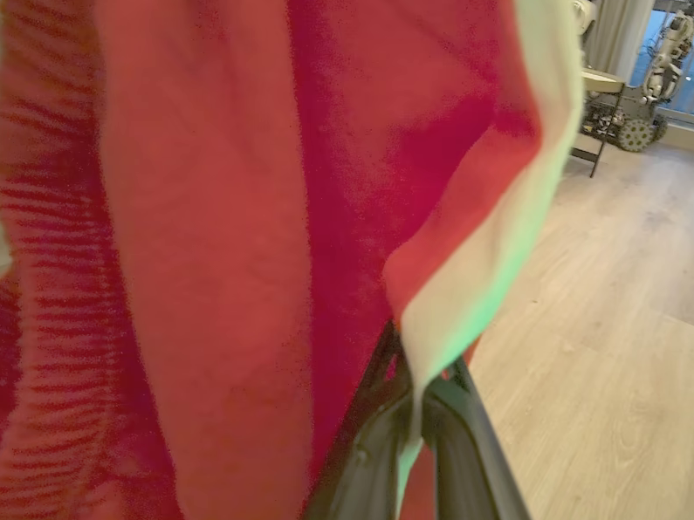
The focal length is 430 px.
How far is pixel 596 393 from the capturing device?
0.84 m

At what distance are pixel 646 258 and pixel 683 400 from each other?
0.69m

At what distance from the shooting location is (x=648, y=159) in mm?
2517

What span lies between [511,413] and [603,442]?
6.69 inches

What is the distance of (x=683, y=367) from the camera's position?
2.982ft

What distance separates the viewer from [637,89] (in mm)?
2704

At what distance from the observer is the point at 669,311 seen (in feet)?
3.63

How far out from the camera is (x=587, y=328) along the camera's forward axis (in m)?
1.02

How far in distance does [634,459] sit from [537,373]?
0.761 feet

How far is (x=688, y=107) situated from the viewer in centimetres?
300.5

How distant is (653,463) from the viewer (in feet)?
2.29

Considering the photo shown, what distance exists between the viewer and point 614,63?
303.1 centimetres

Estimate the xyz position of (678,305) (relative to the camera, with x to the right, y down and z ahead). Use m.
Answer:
(0.941, 0.133, 1.124)

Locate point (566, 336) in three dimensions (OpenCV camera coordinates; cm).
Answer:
(52.6, 18.6, 99.4)

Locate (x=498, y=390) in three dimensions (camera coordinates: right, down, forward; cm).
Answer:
(30.0, 26.1, 84.1)

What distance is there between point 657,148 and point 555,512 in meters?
3.10
